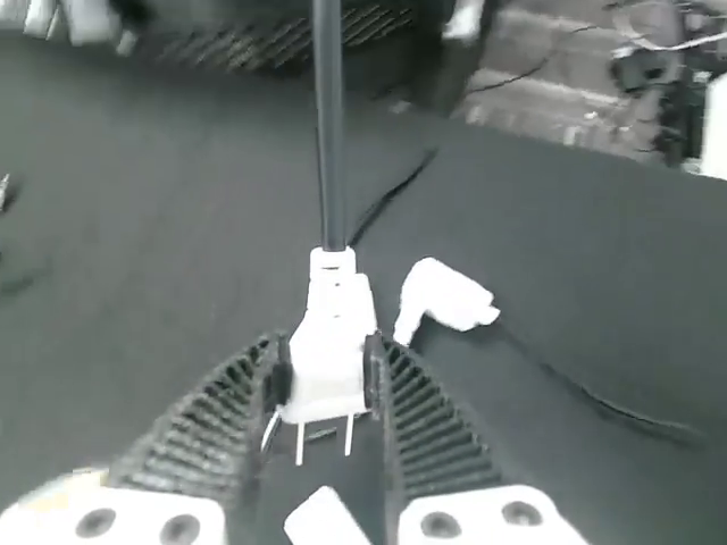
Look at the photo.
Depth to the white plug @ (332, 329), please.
127 millimetres
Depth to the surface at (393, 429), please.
96 millimetres
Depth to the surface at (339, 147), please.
118 millimetres
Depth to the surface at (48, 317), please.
355 millimetres
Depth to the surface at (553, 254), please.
330 millimetres
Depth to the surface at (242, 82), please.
415 millimetres
